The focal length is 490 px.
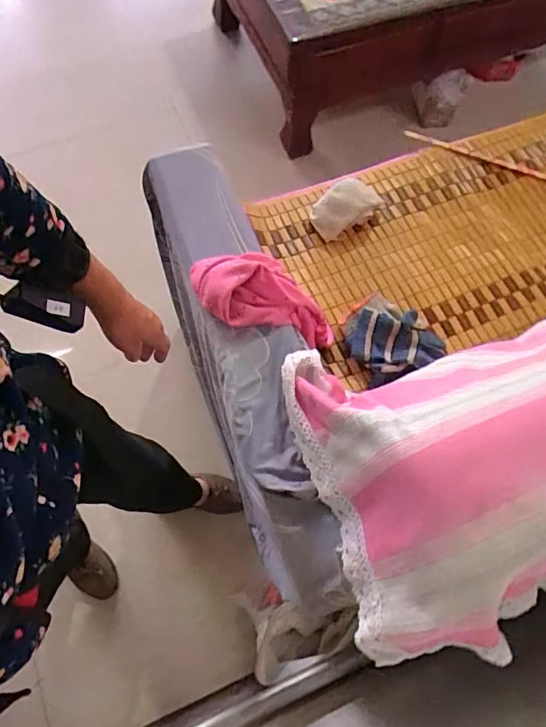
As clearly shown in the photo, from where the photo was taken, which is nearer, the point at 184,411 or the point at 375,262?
the point at 375,262

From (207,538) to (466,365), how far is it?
76.0cm

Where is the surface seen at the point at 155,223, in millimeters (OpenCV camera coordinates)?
(-217, -260, 891)

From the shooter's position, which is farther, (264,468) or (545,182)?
(545,182)

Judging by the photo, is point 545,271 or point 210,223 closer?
point 210,223

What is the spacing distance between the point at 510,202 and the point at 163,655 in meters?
1.26

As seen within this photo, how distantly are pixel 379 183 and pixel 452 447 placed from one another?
2.469ft

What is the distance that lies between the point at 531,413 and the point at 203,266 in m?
0.46

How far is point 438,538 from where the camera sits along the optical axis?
460mm

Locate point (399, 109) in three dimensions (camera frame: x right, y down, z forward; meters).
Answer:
(0.427, -0.858, 1.642)

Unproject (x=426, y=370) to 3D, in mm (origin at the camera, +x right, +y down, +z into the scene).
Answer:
(214, 10, 684)

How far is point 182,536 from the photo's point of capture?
1.16 meters

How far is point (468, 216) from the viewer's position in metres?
1.06

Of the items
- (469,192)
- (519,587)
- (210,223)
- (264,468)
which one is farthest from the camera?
(469,192)

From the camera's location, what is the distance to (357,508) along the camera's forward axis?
0.56 meters

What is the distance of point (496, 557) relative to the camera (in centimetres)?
43.0

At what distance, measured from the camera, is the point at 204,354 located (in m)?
0.90

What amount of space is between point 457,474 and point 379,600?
6.50 inches

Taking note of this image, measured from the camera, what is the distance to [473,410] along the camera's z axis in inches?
19.55

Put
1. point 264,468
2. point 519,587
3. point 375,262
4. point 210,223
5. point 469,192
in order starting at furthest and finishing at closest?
point 469,192 → point 375,262 → point 210,223 → point 264,468 → point 519,587

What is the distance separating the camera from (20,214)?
14.95 inches

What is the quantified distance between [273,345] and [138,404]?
0.61 metres

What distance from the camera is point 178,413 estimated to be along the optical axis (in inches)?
47.13
